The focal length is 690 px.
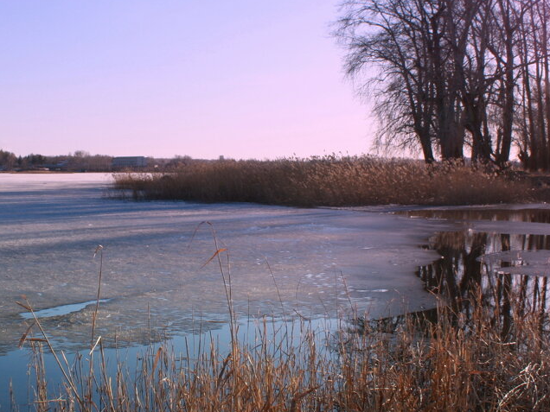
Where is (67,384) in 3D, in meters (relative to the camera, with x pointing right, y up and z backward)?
(-1.15, -1.00, -3.69)

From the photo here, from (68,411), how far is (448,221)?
13940mm

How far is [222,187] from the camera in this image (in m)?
25.1

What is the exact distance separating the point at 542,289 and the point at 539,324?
7.61 ft

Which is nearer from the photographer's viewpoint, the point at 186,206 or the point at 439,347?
the point at 439,347

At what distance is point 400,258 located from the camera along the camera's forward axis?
9.64 meters

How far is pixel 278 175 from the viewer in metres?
24.1

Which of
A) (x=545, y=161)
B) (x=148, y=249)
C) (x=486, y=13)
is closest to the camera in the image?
(x=148, y=249)

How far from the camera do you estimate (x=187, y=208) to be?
20.5m

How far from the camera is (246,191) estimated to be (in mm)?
24661

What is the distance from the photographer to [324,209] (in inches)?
807

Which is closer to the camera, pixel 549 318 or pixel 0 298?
pixel 549 318

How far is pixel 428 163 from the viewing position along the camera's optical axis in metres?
24.1

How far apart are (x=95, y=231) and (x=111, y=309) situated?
712 centimetres

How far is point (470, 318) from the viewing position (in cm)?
582

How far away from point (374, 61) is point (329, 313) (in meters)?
24.0

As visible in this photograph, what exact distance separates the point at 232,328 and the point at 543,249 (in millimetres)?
8300

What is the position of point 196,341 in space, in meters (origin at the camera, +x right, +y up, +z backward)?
(-0.57, -1.00, -4.98)

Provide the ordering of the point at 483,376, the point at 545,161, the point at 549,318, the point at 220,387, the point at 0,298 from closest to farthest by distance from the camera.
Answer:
the point at 220,387 → the point at 483,376 → the point at 549,318 → the point at 0,298 → the point at 545,161

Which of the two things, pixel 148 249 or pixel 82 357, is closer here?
pixel 82 357

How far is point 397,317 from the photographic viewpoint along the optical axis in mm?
5883

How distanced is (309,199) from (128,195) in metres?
8.47

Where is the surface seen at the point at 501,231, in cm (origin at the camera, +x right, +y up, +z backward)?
(424, -49, -1370)
